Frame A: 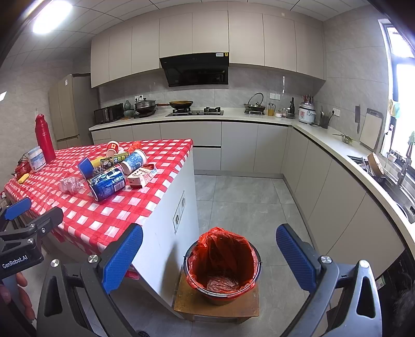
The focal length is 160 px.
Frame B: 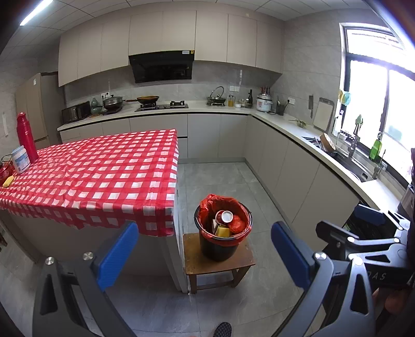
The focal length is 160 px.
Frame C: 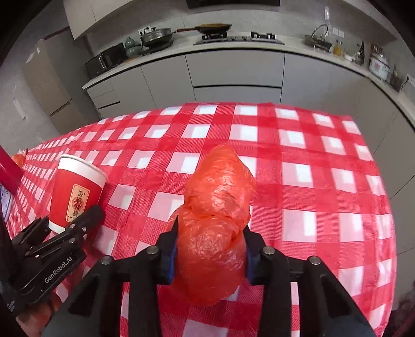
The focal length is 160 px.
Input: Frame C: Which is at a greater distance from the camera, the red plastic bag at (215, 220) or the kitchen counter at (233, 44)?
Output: kitchen counter
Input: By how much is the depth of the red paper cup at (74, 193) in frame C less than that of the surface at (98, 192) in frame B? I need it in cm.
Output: 33.0
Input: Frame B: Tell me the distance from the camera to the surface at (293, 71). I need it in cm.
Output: 159.1
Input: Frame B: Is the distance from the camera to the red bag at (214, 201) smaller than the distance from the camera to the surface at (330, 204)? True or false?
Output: True.
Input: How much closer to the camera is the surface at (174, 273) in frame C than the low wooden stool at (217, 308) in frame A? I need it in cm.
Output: 41.2
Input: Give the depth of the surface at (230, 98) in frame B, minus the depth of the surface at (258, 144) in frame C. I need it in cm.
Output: 199.9
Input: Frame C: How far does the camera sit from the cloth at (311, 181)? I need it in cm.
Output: 14.1
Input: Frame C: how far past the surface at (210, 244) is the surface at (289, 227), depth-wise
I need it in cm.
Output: 4.2
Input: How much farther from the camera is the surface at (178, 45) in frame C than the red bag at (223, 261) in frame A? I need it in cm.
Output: 48.8
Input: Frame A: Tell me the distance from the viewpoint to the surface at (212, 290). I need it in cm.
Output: 53.3
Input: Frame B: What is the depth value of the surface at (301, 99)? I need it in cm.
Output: 161.2
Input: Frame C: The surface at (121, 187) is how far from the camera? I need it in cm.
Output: 17.3
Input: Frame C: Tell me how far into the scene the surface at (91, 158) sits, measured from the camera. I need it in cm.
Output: 22.1
